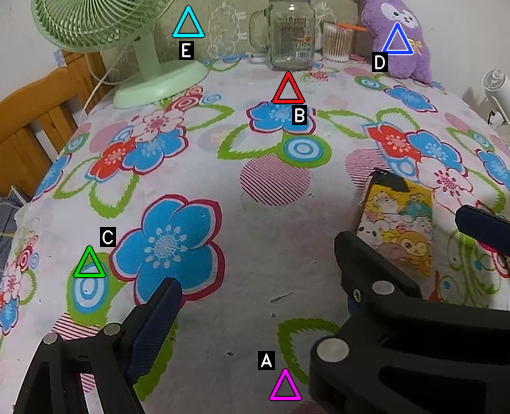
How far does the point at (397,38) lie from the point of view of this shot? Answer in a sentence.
The distance from the camera to the point at (397,38) is 29.3 cm.
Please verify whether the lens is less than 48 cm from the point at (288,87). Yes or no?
yes
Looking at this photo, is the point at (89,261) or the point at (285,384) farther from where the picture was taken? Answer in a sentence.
Of the point at (89,261) and the point at (285,384), the one farther from the camera is the point at (89,261).
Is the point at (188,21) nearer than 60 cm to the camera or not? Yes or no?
yes
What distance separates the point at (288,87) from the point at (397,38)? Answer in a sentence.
Between the point at (288,87) and the point at (397,38), the distance is 25.4 cm.
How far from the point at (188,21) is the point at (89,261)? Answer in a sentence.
Measured point to point, the point at (89,261) and the point at (188,21) are 45.5 cm apart.
